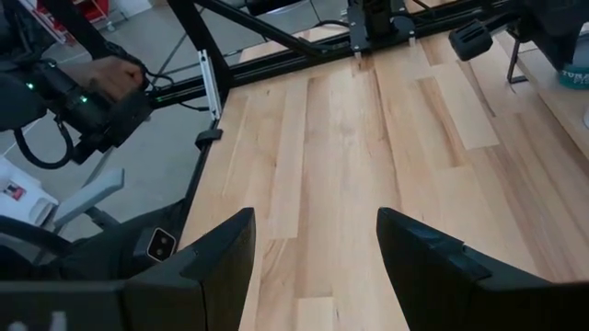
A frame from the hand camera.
Prompt: Does point (288,224) appear deeper in the image than point (141,142)? Reply YES or NO.
Response: NO

Prompt: Length of the straight line joining point (363,210) and point (268,269), in cm? Roughly is fine. Reply in plain English.
Response: In the real scene, point (363,210) and point (268,269) are separated by 15 centimeters, point to point.

Prompt: How far off is point (141,142) from point (288,224), in cm? Roughly is fine. Reply in plain English.
Response: Straight-line distance, point (288,224) to point (141,142): 232 centimeters.

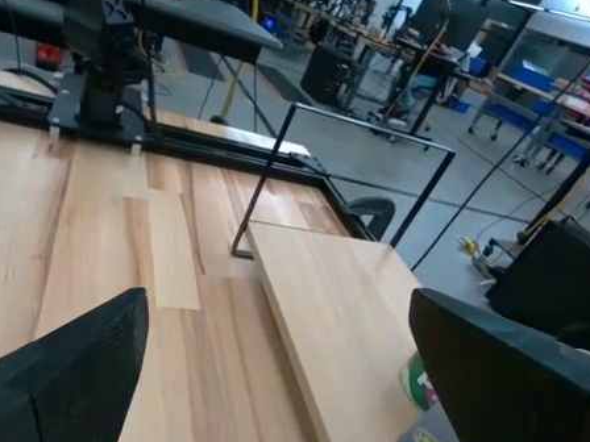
Prompt: Does point (324,380) appear deeper in the image than point (178,28)? Reply YES or NO.
Response: NO

Prompt: Length of the straight line joining point (32,201) and point (526,238), in cm? Roughly is fine. Reply in plain English.
Response: In the real scene, point (32,201) and point (526,238) are separated by 288 centimeters, point to point.

Prompt: How far off is point (324,380) from point (95,145), in cm? Roughly is fine. Reply in plain English.
Response: Straight-line distance, point (95,145) to point (324,380): 44 centimeters.

